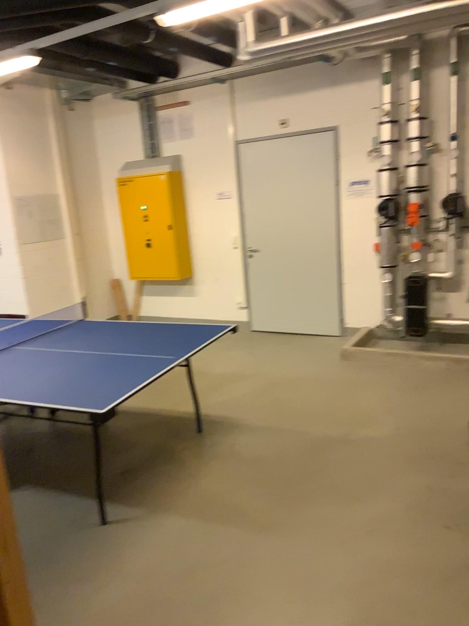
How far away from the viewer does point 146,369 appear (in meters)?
2.81

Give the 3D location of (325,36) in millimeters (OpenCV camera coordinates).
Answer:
(676, -1988, 3846)

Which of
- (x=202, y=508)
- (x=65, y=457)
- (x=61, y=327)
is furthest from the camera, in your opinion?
(x=61, y=327)

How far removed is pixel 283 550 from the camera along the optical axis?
7.96ft

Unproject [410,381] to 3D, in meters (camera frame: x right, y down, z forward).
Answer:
(1.45, 0.62, 4.28)

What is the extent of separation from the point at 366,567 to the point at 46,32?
13.3 feet

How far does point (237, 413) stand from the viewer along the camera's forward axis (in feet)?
13.1

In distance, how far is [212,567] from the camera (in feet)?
7.72

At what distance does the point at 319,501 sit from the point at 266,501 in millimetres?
288

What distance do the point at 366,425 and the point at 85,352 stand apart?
1.95m

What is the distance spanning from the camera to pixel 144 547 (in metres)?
2.52

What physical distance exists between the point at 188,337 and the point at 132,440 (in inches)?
35.3

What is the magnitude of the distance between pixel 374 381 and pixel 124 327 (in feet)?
6.89

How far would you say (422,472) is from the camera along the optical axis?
297 centimetres

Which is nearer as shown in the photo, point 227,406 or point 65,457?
point 65,457

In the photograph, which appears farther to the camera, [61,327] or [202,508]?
[61,327]

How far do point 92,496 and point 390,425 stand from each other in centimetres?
199

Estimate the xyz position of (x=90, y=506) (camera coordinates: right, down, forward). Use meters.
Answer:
(-0.79, 1.11, 2.88)

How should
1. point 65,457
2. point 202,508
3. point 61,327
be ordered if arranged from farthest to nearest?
point 61,327 > point 65,457 > point 202,508

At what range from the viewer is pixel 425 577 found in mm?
2197

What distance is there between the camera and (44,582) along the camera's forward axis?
7.60ft

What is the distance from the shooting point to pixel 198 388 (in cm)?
461
